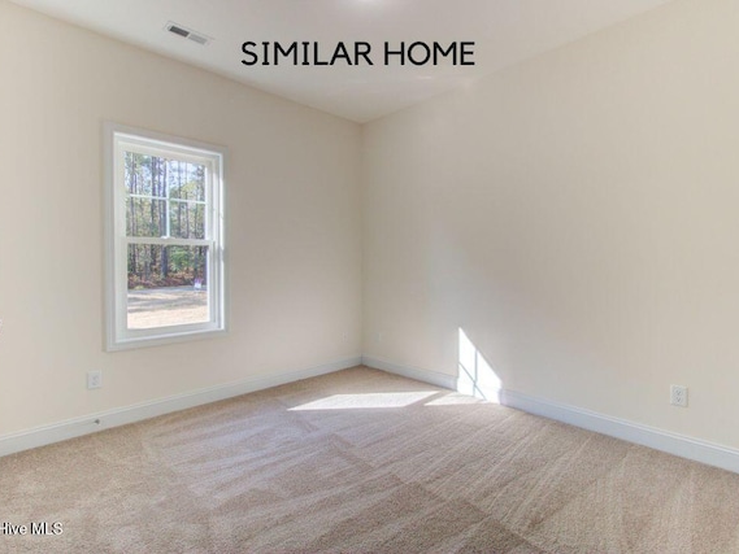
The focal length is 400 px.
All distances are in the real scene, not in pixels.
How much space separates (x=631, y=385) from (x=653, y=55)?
7.10 ft

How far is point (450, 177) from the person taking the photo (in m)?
3.76

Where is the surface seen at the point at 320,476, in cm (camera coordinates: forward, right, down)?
(226, -28, 114)

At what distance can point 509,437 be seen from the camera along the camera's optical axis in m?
2.79

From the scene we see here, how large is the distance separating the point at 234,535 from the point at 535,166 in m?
3.13

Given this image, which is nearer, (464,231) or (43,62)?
(43,62)

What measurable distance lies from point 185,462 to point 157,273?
150 centimetres

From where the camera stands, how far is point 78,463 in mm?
2329

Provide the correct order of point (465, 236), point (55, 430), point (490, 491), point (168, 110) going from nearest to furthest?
point (490, 491) < point (55, 430) < point (168, 110) < point (465, 236)

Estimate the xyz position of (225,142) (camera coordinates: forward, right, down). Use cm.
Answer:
(341, -125, -117)

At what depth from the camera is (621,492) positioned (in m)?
2.15

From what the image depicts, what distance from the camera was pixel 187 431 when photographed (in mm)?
2805

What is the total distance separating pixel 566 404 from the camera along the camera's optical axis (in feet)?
10.0

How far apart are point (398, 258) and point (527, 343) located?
1.59m

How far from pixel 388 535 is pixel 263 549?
55 cm

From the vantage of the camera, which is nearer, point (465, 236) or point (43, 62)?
point (43, 62)

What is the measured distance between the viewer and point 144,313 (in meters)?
3.07

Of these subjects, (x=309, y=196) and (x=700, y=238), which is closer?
(x=700, y=238)

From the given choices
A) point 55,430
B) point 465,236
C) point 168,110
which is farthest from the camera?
point 465,236

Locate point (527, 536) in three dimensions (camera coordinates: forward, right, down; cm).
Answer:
(180, 71, 116)

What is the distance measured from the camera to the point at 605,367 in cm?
286

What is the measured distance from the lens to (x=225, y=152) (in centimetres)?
340

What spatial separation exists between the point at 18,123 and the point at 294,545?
291 cm
